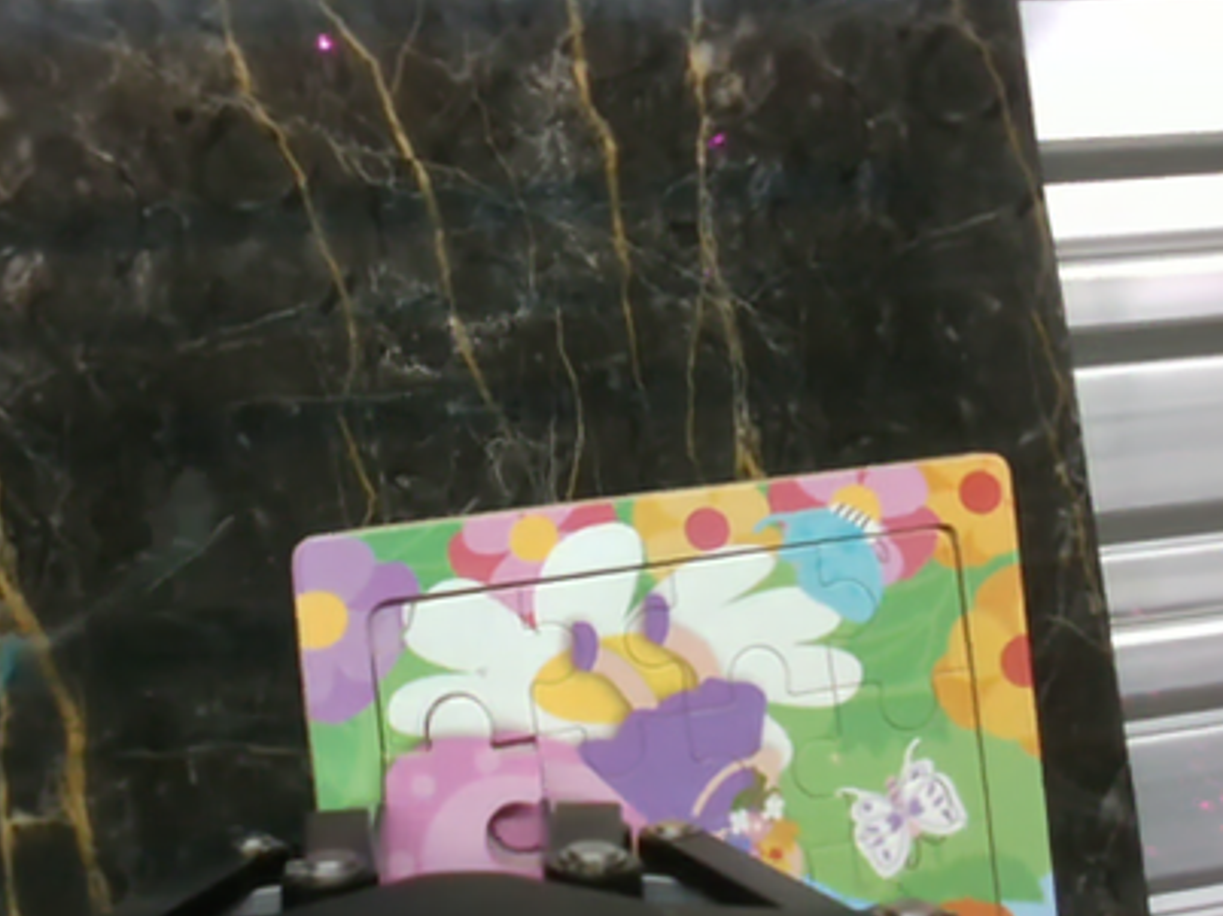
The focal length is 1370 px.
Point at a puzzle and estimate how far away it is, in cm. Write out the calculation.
Location: (725, 655)
Endpoints: (318, 799), (1036, 727)
Size in the image = √((1036 − 318)² + (799 − 727)²) = 722 px
Actual size ≈ 14.8 cm
Depth = focal length × actual size ÷ size in the image = 1370 × 14.8 ÷ 722 = 28.1 cm
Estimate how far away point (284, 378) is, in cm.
26.5
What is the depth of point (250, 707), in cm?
26.4
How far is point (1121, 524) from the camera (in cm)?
29.7
